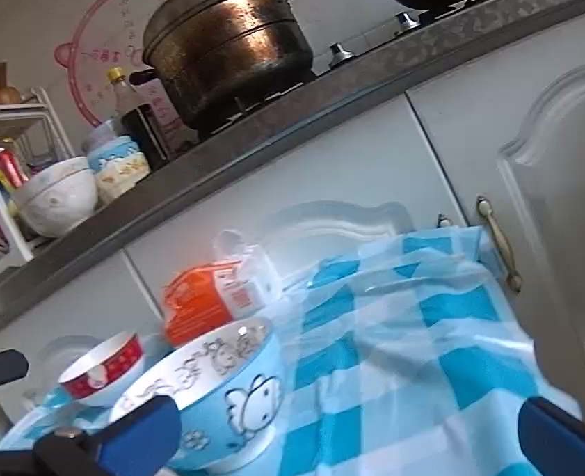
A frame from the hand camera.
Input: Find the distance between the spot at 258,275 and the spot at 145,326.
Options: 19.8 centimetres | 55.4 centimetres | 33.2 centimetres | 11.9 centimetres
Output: 19.8 centimetres
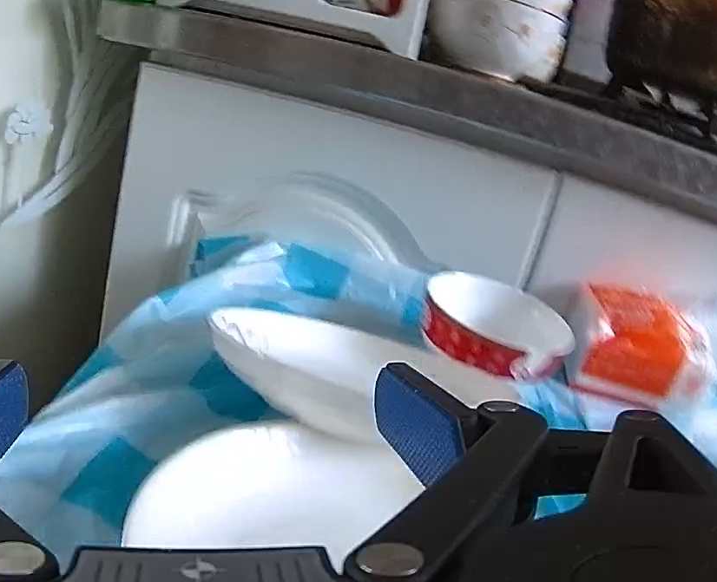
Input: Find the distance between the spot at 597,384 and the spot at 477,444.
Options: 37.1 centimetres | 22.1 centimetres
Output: 37.1 centimetres
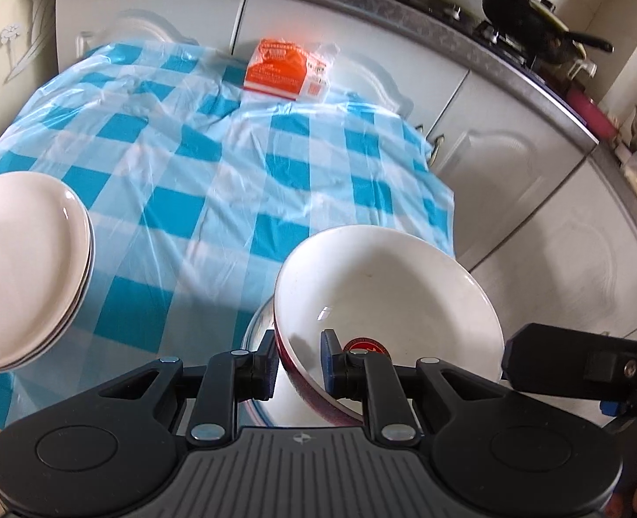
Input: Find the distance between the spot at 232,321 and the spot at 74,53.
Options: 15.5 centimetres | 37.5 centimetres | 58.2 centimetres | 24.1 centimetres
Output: 58.2 centimetres
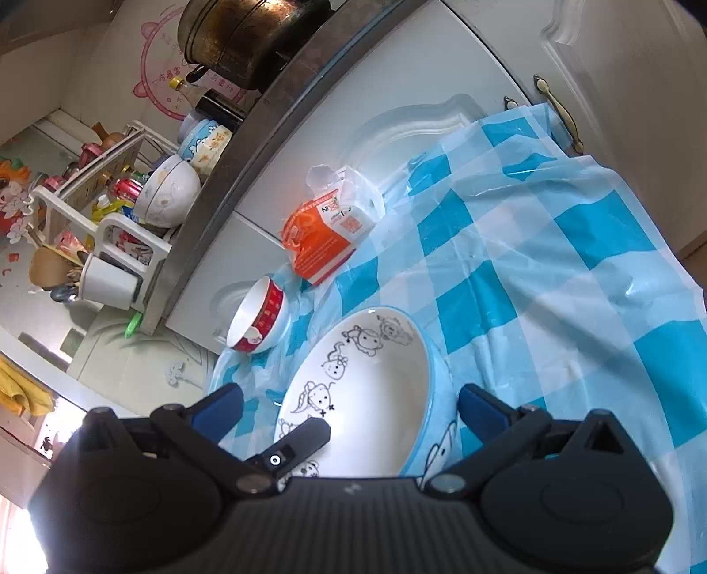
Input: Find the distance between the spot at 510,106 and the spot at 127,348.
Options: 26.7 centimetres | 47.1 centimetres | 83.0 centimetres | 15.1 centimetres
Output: 83.0 centimetres
